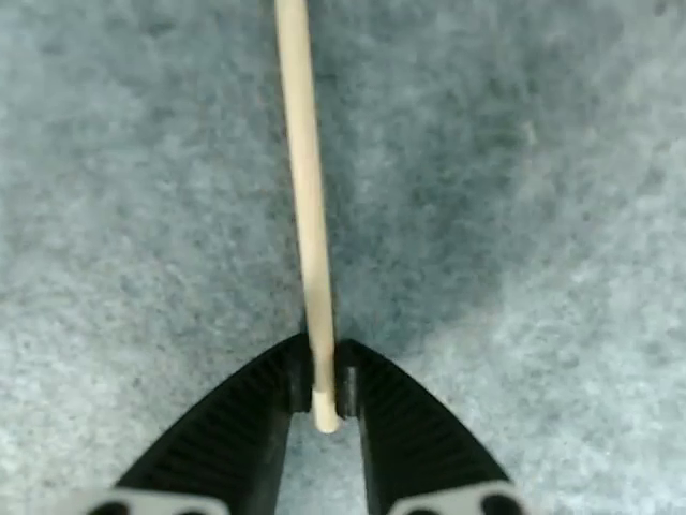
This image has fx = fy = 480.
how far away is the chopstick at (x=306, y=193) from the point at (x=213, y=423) It's about 51 millimeters.
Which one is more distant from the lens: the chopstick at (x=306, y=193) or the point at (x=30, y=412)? The point at (x=30, y=412), I'd say.
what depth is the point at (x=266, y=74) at It's about 102 millimeters away.
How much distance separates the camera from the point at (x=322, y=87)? I'd say 104 millimeters.
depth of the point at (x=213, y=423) Close to 93 millimeters.
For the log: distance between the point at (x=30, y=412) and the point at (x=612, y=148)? 164 millimeters or so.
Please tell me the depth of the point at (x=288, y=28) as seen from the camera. 96 millimeters or so.
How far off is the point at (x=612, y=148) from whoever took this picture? It's about 109 millimeters away.
